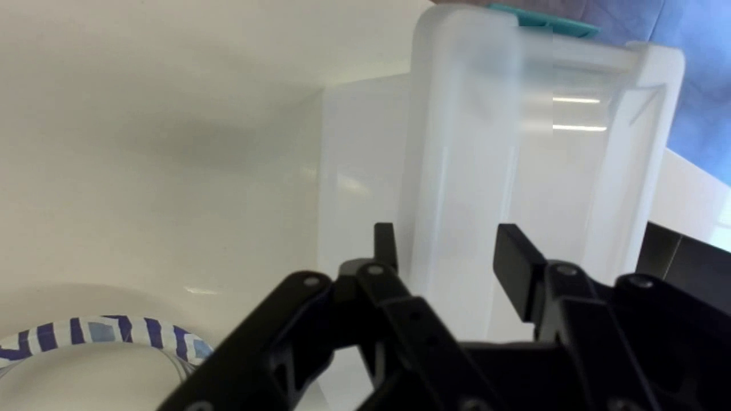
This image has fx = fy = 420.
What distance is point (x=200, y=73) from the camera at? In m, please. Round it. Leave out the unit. 0.22
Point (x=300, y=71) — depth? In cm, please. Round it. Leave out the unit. 25
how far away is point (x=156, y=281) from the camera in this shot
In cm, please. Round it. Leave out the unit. 24
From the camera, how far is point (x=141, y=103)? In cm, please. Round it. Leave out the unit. 22
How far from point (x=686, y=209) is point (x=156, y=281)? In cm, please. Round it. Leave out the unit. 63
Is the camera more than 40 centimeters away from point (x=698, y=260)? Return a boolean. True
